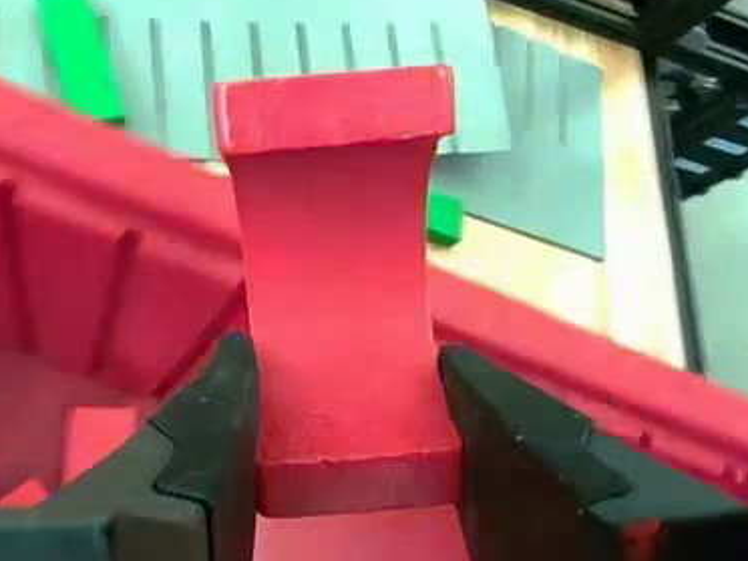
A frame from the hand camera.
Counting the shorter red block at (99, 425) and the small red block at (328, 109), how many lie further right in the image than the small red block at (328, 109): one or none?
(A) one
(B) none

B

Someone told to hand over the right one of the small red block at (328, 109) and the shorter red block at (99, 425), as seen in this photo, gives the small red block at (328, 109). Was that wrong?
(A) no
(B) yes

A

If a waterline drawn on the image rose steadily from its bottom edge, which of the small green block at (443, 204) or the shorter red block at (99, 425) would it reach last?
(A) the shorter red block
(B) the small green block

B

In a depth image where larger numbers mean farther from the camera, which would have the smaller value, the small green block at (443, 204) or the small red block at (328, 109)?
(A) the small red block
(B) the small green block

A

